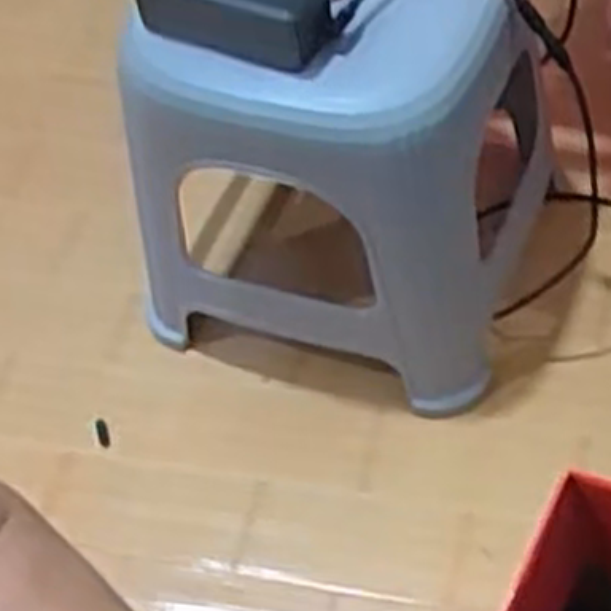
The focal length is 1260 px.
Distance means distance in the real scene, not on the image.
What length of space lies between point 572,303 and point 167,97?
40.7 cm

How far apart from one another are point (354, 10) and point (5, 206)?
1.874 feet

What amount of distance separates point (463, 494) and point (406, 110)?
12.83 inches

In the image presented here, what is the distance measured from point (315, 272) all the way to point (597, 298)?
0.941 ft

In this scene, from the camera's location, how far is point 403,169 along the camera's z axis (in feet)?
2.843

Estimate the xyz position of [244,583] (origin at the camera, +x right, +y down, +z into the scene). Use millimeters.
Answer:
(-46, 216, 990)

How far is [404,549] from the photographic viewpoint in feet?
3.224

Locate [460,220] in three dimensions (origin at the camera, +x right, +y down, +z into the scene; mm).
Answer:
(112, -62, 908)

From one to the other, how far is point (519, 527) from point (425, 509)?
0.077 metres

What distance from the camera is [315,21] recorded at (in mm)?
845

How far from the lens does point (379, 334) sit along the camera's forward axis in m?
1.004

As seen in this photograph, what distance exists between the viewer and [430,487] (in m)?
1.004

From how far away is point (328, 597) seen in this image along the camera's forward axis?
97.6 centimetres

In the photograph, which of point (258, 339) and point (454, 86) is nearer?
point (454, 86)

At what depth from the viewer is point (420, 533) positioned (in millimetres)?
985

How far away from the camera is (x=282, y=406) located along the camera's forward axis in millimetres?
1080

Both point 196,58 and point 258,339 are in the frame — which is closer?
point 196,58

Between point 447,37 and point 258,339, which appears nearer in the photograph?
point 447,37

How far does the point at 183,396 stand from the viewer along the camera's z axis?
1086 millimetres

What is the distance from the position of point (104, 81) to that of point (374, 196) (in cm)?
55.7

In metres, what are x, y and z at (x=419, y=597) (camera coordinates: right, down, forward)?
(0.087, 0.224, 0.960)
